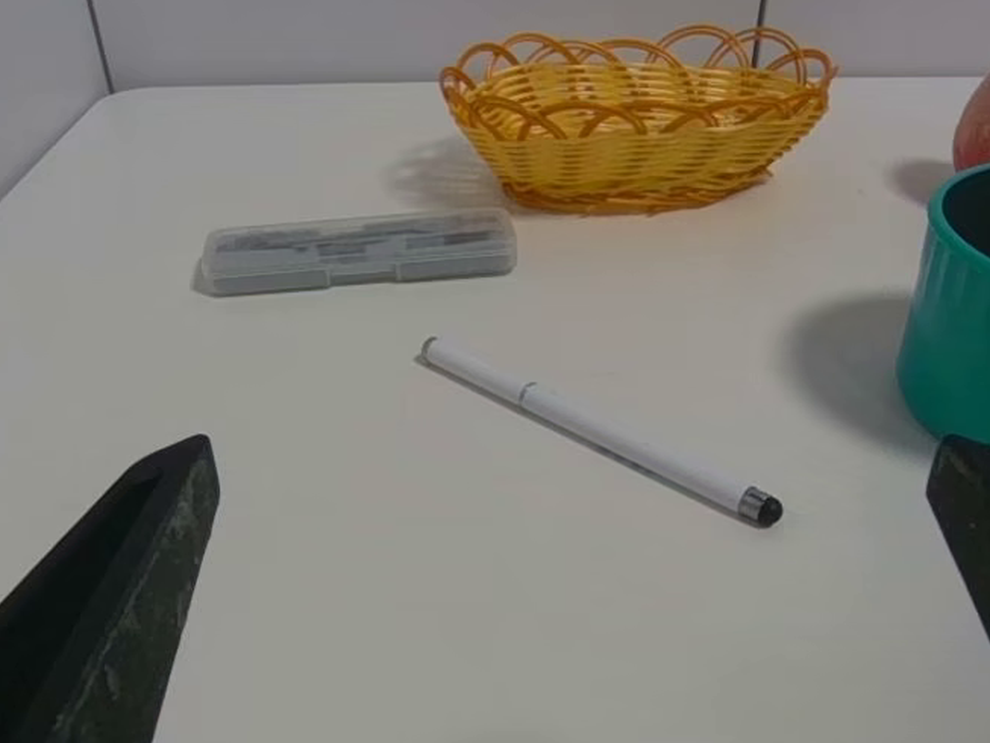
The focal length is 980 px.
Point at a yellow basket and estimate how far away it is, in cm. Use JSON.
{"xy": [610, 135], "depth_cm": 41.1}
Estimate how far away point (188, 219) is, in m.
0.454
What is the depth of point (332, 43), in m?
0.602
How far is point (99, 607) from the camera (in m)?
0.090
